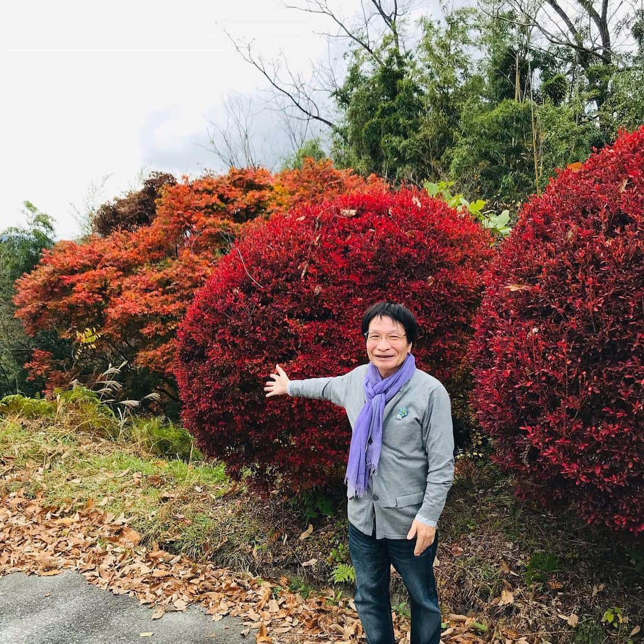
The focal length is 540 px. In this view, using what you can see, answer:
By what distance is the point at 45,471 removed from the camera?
5270 millimetres

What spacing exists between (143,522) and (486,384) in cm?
294

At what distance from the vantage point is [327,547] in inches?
143

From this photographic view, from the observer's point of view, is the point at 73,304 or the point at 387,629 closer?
the point at 387,629

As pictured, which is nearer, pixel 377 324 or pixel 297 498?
pixel 377 324

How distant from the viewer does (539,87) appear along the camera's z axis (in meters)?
13.6

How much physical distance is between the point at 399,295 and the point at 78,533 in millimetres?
3086

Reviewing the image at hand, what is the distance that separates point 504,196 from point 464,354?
30.8 ft

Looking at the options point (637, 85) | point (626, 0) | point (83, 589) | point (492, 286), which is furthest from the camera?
point (626, 0)

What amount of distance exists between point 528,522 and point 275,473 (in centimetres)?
170

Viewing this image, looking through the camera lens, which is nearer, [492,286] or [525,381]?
[525,381]

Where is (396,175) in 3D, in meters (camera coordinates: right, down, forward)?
(2.03, -4.02, 14.80)

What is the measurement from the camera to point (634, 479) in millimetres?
2359

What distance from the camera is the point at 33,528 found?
14.3 feet

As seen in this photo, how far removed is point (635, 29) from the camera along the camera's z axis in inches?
533

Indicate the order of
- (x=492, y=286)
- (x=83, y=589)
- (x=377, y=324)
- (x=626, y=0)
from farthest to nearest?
(x=626, y=0) → (x=83, y=589) → (x=492, y=286) → (x=377, y=324)

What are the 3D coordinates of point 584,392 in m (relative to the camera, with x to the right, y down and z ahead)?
(1.16, 0.31, 2.39)

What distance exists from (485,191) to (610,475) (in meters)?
10.8

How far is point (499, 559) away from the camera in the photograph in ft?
10.6

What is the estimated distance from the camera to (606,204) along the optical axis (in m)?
2.61

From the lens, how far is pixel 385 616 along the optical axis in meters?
2.34

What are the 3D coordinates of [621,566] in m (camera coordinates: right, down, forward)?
(1.65, 1.34, 2.98)

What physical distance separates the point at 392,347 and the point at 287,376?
1024mm
